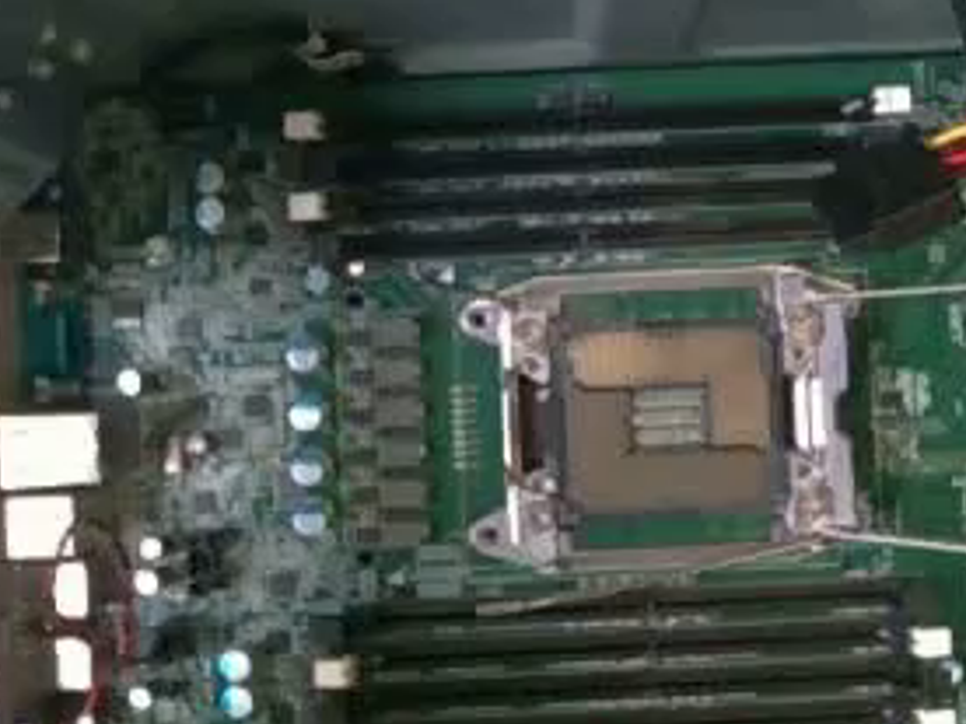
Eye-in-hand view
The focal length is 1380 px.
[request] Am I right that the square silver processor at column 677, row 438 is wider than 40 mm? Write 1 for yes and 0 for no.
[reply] 1
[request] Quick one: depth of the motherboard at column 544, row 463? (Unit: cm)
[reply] Around 35.9 cm.
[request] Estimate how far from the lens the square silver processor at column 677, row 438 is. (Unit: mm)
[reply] Looks like 360 mm.
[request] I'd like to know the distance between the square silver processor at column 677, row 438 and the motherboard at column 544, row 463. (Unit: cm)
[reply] It comes to 3.5 cm.
